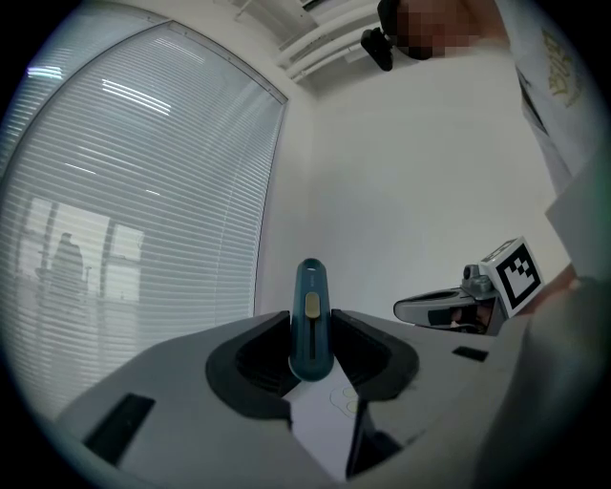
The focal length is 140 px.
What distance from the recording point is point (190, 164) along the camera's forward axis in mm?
393

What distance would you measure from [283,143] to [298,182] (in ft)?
0.84

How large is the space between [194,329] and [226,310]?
0.435 feet

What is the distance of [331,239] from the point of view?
730mm

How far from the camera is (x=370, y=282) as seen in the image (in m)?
0.57

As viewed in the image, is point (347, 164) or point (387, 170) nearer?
point (387, 170)

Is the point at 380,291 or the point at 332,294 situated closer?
the point at 380,291

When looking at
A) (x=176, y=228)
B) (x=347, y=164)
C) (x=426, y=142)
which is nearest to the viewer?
(x=176, y=228)

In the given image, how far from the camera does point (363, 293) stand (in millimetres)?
579

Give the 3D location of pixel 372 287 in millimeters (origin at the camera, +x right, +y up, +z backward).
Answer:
(276, -187, -560)

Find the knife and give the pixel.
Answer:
(310, 321)

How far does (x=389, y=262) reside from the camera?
1.775ft

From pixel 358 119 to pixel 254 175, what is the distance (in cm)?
79.8

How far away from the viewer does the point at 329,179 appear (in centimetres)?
81.3

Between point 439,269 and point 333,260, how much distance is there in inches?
17.96

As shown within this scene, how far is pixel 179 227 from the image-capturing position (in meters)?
0.37

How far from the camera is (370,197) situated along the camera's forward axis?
0.64m

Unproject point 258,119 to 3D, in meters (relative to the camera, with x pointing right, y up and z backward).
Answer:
(-0.269, 0.684, -0.629)
